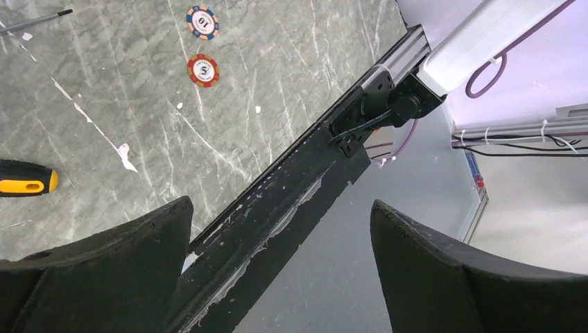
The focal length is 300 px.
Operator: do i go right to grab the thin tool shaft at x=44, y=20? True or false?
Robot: false
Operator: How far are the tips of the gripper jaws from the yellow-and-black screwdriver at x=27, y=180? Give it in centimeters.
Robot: Approximately 23.5 centimeters.
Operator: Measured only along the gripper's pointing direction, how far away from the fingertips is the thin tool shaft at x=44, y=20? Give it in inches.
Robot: Estimated 7.7 inches.
